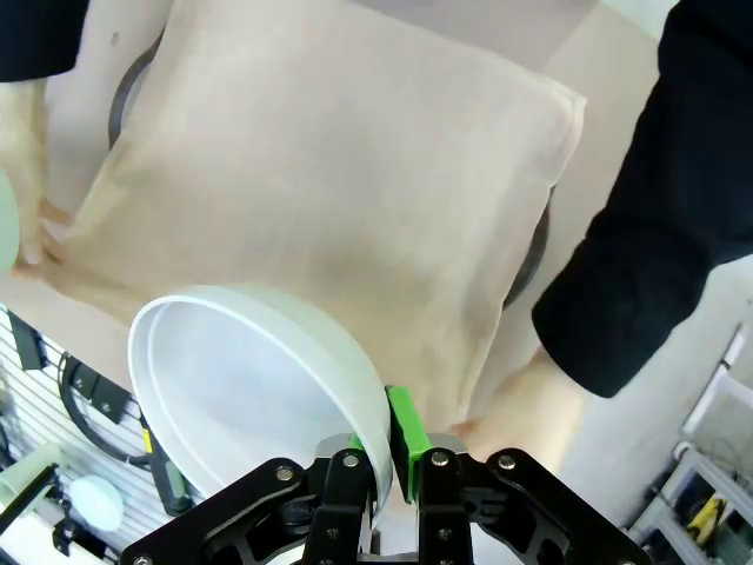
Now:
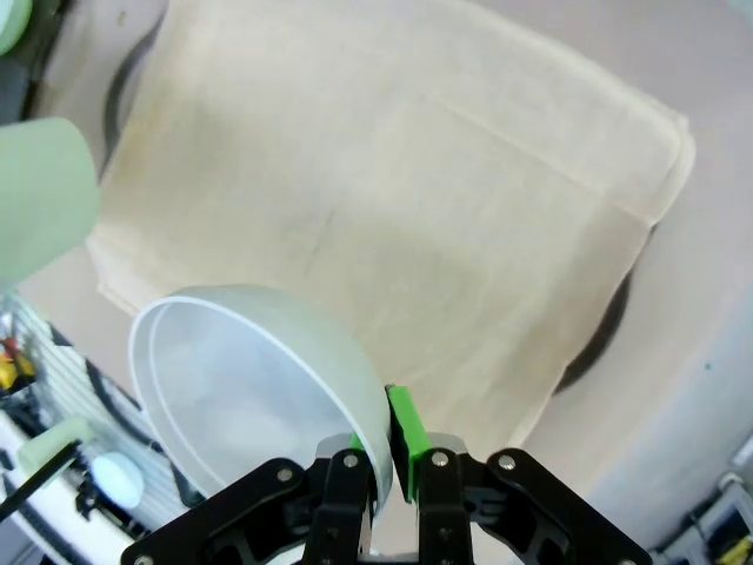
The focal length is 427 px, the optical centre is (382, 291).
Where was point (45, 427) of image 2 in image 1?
[15, 460]
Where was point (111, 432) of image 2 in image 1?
[85, 456]
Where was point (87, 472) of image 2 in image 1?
[64, 500]
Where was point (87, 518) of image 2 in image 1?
[66, 553]
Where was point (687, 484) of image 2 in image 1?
[643, 458]
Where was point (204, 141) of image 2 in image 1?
[197, 141]
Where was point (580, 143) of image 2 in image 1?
[496, 120]
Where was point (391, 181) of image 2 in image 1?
[355, 161]
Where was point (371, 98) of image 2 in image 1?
[336, 99]
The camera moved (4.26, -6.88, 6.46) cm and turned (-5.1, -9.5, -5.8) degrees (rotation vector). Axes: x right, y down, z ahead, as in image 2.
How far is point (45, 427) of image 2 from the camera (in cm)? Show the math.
Match in image 1: (15, 460)
Lens distortion: too large to triangulate
Estimated depth ≈ 66.3 cm
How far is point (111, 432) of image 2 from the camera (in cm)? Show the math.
Match in image 1: (85, 456)
Lens distortion: too large to triangulate
Estimated depth ≈ 64.5 cm
